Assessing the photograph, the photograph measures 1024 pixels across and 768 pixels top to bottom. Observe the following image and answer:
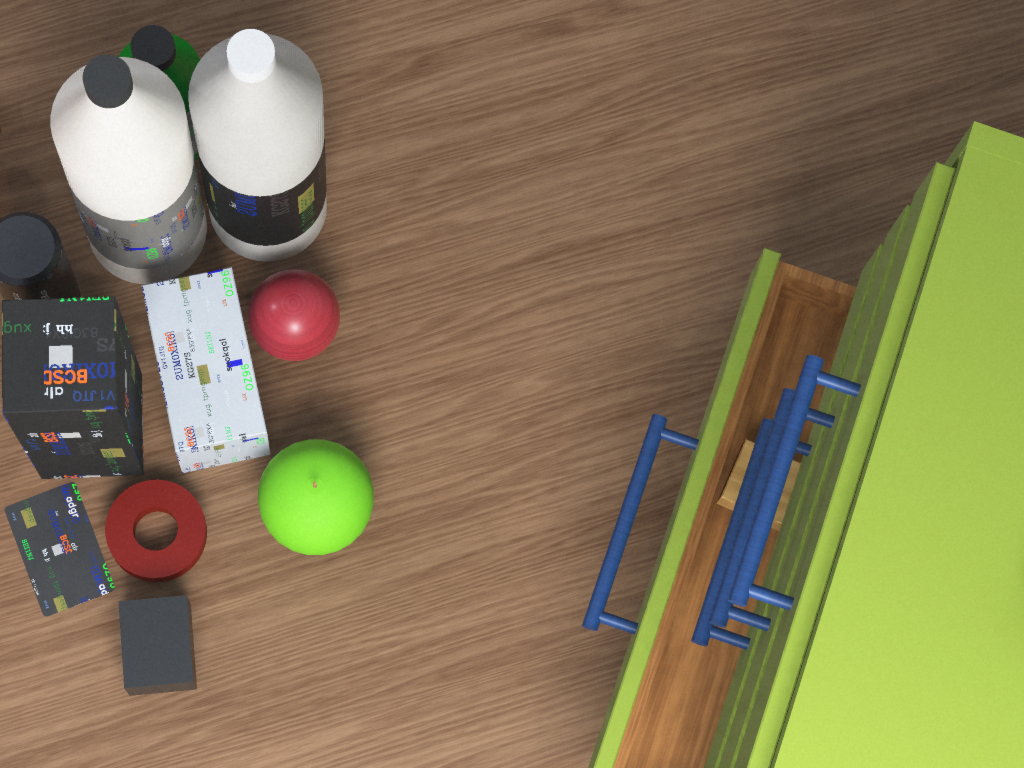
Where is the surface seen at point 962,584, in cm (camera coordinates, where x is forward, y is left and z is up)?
(139.6, -25.1, -11.2)

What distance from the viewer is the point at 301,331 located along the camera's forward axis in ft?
5.86

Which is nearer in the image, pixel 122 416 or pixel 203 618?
pixel 122 416

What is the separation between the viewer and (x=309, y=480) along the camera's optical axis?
5.724 ft

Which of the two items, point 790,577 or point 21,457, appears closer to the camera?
point 790,577

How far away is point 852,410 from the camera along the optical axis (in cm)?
146.8

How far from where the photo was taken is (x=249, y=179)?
5.499ft

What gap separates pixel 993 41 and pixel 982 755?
2.431 feet

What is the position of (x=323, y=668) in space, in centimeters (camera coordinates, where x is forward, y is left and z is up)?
(179.0, 13.5, -20.3)

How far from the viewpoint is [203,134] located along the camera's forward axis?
1635mm

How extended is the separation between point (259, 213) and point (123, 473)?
8.61 inches

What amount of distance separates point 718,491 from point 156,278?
17.47 inches

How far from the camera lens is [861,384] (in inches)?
57.78

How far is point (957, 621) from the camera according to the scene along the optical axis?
1.39 m

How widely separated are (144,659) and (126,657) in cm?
1.3

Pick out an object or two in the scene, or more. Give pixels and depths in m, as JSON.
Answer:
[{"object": "bottle", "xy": [261, 144], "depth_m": 1.626}, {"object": "ball", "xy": [294, 315], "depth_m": 1.783}]

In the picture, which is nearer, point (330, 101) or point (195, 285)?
point (195, 285)

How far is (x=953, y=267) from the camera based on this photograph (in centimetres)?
144.1
